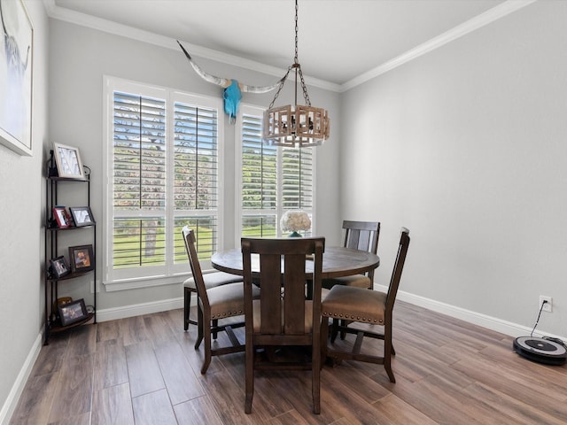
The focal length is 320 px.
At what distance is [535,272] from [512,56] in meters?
1.88

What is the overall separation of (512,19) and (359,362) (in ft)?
10.4

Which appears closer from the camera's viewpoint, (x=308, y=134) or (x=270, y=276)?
(x=270, y=276)

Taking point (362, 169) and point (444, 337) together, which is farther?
point (362, 169)

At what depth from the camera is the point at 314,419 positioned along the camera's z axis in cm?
169

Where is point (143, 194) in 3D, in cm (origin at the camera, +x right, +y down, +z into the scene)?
(-143, -19, 324)

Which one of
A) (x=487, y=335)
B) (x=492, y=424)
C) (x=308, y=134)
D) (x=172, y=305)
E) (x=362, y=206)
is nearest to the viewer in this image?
(x=492, y=424)

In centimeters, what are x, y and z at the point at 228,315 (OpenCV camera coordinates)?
(-37, 69, 211)

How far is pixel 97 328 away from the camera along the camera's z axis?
294 centimetres

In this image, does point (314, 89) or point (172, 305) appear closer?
point (172, 305)

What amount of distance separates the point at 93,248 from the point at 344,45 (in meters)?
3.33

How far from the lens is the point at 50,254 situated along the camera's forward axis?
9.20 ft

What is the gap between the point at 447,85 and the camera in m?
3.30

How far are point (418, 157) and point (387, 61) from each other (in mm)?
1277

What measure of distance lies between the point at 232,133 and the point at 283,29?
1.23 m

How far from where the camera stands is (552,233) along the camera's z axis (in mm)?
2551

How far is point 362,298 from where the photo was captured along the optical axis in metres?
2.11

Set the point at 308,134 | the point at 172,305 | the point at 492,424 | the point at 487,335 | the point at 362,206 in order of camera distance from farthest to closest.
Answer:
1. the point at 362,206
2. the point at 172,305
3. the point at 487,335
4. the point at 308,134
5. the point at 492,424

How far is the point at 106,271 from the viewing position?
3104 millimetres

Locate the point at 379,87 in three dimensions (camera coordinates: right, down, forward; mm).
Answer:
(1243, -1621, 4102)

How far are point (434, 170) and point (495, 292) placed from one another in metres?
1.34

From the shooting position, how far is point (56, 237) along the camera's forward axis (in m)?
2.86

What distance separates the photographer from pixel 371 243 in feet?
9.93
